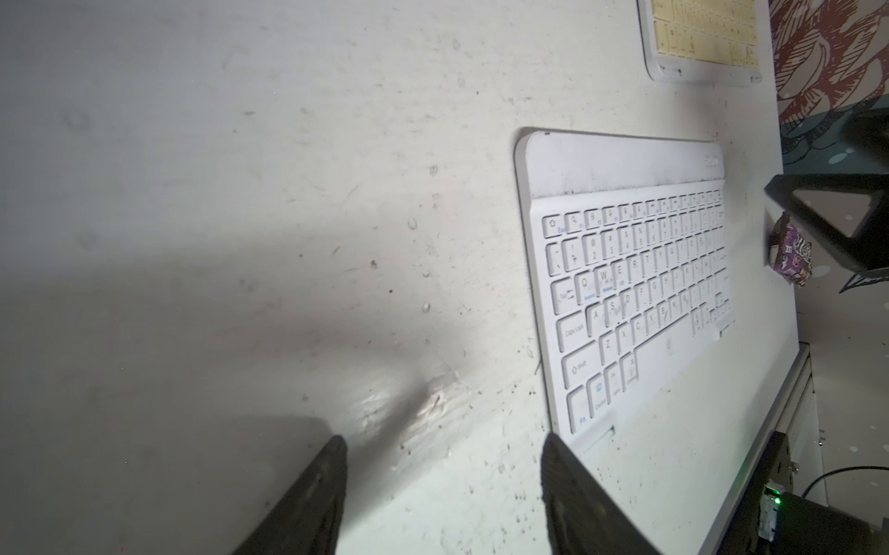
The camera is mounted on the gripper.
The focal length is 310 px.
Before approaching the pale yellow keypad, how far must I move horizontally and vertically to be lined up, in inches? Answer in JSON. Count right and down as positive.
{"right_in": 8.1, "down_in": -5.4}
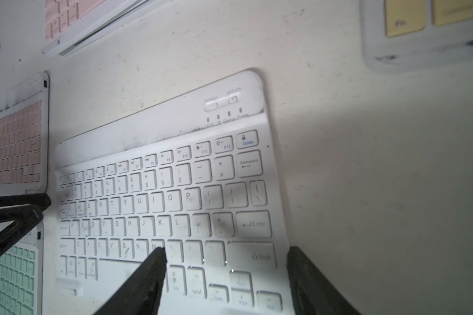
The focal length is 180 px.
Before approaching the yellow keypad at [406, 13], how far must I move horizontally and vertically to be lined up, in inches? Answer in JSON. Use signs: + is right and down.
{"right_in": 3.4, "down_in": -4.2}
